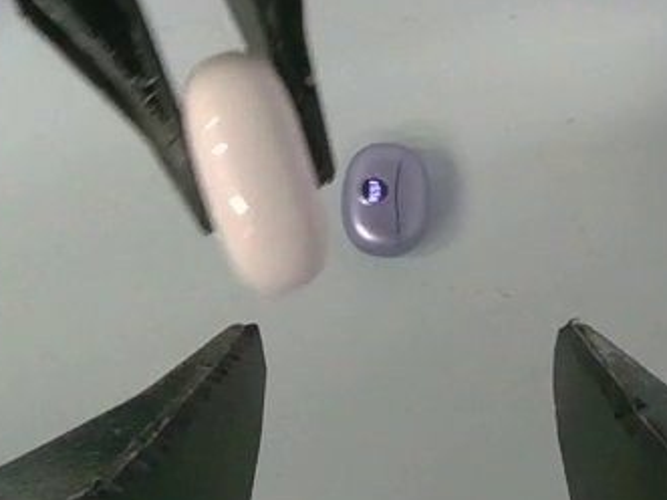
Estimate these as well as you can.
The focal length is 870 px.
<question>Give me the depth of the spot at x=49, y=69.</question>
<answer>~49.8 centimeters.</answer>
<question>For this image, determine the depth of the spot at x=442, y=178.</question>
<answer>~49.7 centimeters.</answer>
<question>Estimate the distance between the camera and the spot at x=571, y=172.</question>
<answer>~50.6 centimeters.</answer>
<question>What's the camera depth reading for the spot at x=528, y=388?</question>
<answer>~46.4 centimeters.</answer>
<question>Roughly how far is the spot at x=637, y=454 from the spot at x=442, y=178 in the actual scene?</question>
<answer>~41.0 centimeters.</answer>
